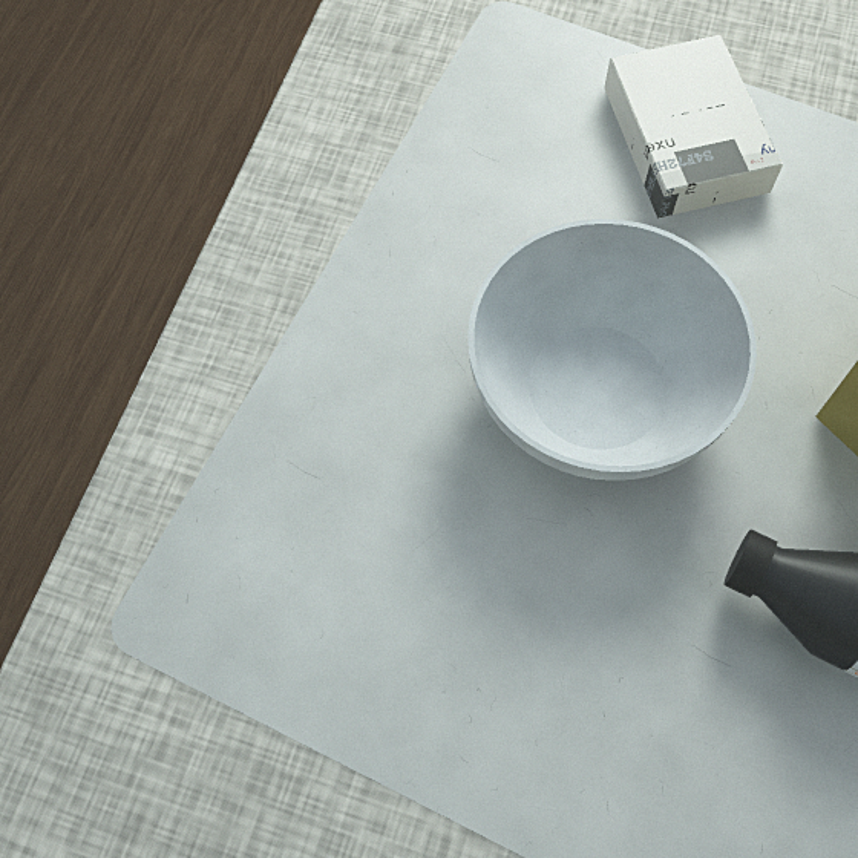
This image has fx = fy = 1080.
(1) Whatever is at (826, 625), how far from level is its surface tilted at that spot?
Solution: About 52°.
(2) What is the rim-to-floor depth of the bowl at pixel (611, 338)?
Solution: About 54 mm.
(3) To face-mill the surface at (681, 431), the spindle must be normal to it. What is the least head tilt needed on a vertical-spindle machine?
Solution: About 48°.
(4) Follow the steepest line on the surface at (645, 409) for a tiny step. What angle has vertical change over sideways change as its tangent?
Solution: About 0°.
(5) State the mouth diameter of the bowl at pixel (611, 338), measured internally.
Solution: About 135 mm.
